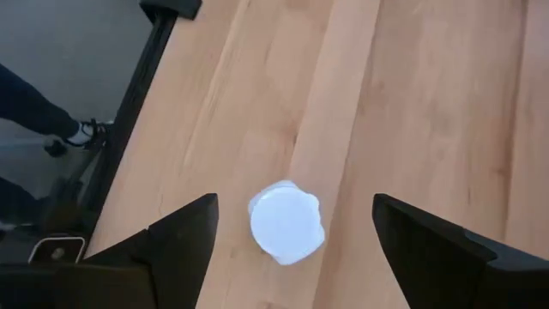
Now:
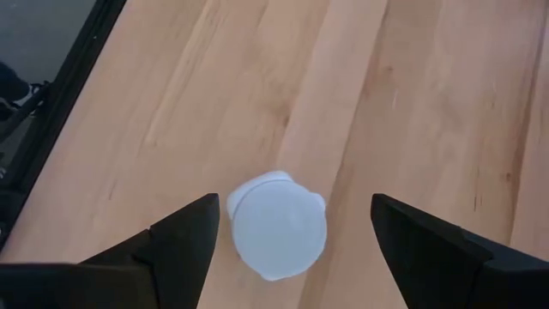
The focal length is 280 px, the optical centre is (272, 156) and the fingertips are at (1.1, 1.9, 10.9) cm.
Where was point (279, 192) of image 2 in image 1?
[284, 194]
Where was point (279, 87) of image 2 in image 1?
[287, 110]
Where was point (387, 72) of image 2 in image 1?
[379, 88]
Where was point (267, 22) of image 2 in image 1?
[273, 59]
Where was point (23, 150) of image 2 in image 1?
[94, 180]
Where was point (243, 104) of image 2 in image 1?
[258, 127]
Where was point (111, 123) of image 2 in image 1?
[156, 152]
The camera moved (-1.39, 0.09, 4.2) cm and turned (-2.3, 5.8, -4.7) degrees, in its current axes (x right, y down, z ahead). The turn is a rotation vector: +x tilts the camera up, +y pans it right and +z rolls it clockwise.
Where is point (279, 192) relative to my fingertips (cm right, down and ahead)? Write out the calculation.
Match in image 1: (284, 194)
Lens distortion: small
Corrected for the turn = (284, 194) rotated by (2.3, -5.8, 4.7) degrees = (253, 182)
Disparity in x = 253 - 279 = -26 px
Pixels from centre = 253 - 272 = -19 px
Depth = (focal length · move right - pixels from centre · move ahead) / disparity = (280 · (-1.39) - (-19) · 4.2) / (-26) = (-389.2 - (-79.8)) / (-26) = -309.4 / (-26) = 11.9 cm
Right of the camera = (x - centre x) · depth / focal length = (279 - 272) · 11.9 / 280 = 0.3 cm
Down from the camera = (y - centre y) · depth / focal length = (192 - 156) · 11.9 / 280 = 1.5 cm
Offset = (right, down, depth) - fingertips = (0.3, 1.5, 11.9) - (1.1, 1.9, 10.9) = (-0.8, -0.4, 1.0) cm
Between the fingers? maybe
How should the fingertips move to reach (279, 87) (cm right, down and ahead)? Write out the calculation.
Match in image 1: (287, 110)
Lens distortion: small
Corrected for the turn = (287, 110) rotated by (2.3, -5.8, 4.7) degrees = (263, 99)
Disparity in x = 263 - 279 = -16 px
Pixels from centre = 263 - 272 = -9 px
Depth = (focal length · move right - pixels from centre · move ahead) / disparity = (280 · (-1.39) - (-9) · 4.2) / (-16) = (-389.2 - (-37.8)) / (-16) = -351.4 / (-16) = 22.0 cm
Right of the camera = (x - centre x) · depth / focal length = (279 - 272) · 22.0 / 280 = 0.6 cm
Down from the camera = (y - centre y) · depth / focal length = (87 - 156) · 22.0 / 280 = -5.4 cm
Offset = (right, down, depth) - fingertips = (0.6, -5.4, 22.0) - (1.1, 1.9, 10.9) = (-0.5, -7.3, 11.1) cm
Between the fingers? no
